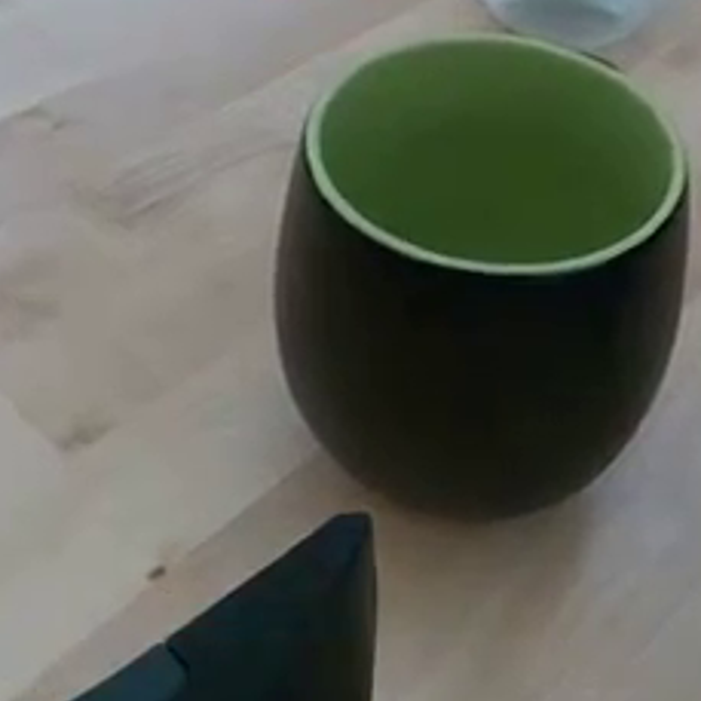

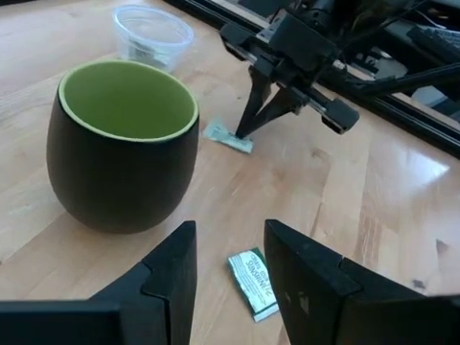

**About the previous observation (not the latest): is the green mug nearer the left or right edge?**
Right

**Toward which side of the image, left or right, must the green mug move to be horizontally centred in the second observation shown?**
Right

